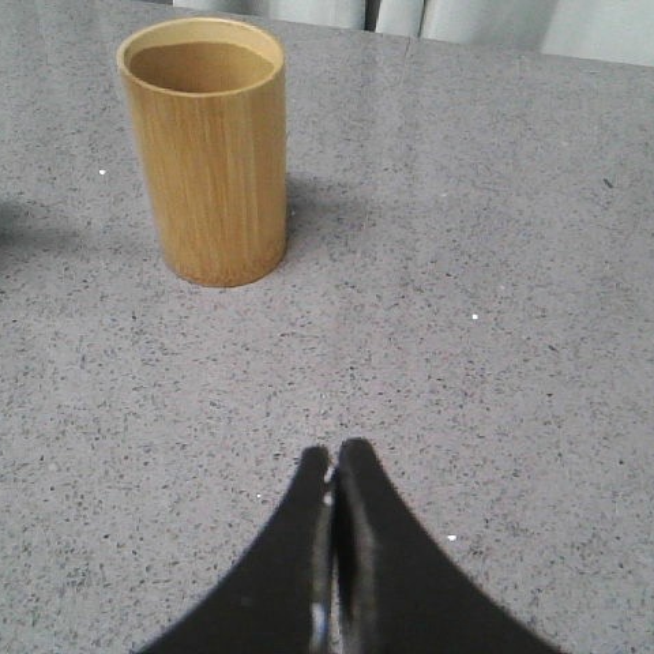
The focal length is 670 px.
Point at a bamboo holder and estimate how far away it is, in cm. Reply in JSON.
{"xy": [205, 78], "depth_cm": 37.6}
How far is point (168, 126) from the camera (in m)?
0.32
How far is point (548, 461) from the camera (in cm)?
33.9
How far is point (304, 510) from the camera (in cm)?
9.0
